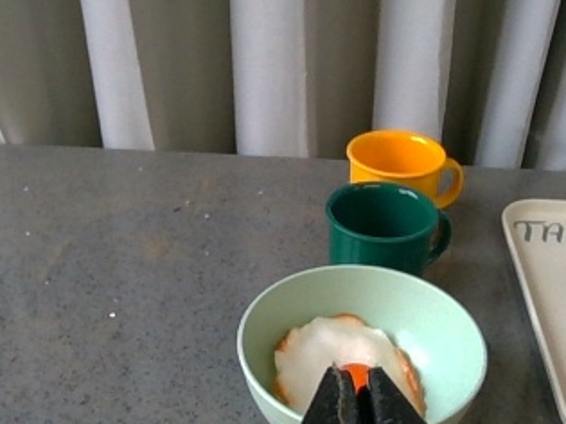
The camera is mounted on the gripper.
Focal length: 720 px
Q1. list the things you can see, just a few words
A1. two mugs, bowl, fried egg, tray, curtain, gripper tips

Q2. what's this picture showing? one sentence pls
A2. A gripper is over a pale green bowl holding what looks like a fried egg, with two mugs behind it and part of a cream tray to the right on a grey speckled surface.

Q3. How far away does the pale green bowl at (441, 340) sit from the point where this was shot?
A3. 40.1 centimeters.

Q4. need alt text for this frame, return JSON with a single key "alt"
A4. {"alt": "A fried egg in a pale green bowl on a grey speckled surface, with a dark green mug and a yellow-orange mug behind it"}

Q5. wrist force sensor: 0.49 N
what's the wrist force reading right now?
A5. The wrist force sensor reads 0.49 N.

